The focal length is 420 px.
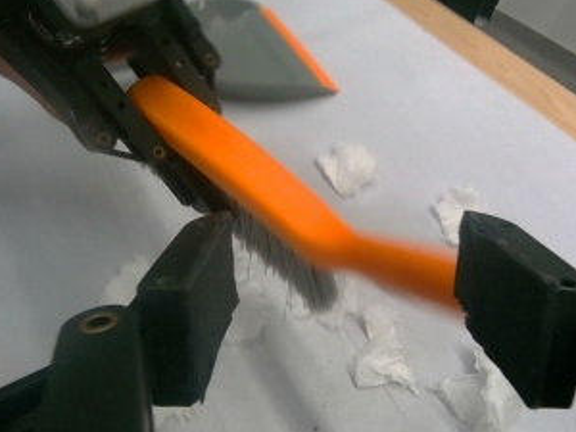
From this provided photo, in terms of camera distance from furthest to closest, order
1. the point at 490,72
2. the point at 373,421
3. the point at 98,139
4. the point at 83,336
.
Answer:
the point at 490,72
the point at 373,421
the point at 98,139
the point at 83,336

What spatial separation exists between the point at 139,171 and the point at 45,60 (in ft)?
0.649

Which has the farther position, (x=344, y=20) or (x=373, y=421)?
(x=344, y=20)

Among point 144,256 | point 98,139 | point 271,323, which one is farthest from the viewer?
point 144,256

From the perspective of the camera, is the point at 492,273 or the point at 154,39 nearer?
the point at 492,273

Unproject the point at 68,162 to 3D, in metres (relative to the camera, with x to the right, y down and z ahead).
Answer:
(-0.180, -0.044, 0.352)

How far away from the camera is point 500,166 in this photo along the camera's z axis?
35.8cm

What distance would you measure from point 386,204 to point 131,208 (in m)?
0.199

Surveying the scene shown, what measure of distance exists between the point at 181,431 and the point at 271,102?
0.291 metres

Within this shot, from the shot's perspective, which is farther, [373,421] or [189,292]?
[373,421]

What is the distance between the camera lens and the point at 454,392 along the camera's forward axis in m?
0.243

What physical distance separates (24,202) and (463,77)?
1.395 ft

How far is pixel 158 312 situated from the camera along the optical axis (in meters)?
0.070

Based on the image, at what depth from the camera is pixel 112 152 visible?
0.178m

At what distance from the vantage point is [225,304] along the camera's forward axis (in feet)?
0.295

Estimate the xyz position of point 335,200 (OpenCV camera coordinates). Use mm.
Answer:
(38, -12, 333)

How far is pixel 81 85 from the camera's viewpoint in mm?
166

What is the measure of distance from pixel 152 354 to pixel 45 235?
28.2 cm

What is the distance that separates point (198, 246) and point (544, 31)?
1847mm

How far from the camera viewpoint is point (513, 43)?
1.595 m

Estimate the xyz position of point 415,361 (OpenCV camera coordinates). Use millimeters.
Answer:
(80, 91, 255)

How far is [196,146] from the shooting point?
173 mm

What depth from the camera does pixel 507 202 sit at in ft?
1.093
